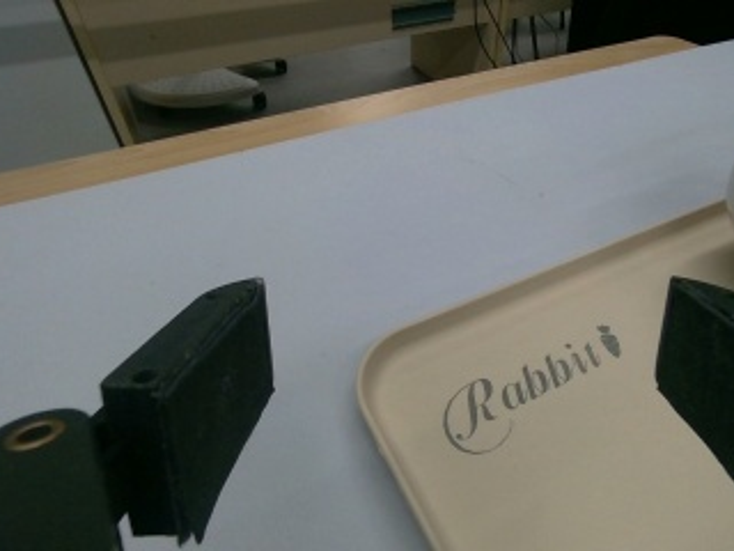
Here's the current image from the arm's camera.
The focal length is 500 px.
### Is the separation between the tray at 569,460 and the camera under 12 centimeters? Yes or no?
No.

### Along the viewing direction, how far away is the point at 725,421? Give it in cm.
7.9 centimeters.

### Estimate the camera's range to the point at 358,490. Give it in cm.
19.5 centimeters.

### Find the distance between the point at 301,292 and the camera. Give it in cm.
28.0 centimeters.

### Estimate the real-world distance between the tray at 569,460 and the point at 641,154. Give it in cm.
27.3 centimeters.

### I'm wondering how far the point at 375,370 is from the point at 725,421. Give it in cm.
16.2 centimeters.

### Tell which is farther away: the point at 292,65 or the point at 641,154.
The point at 292,65.

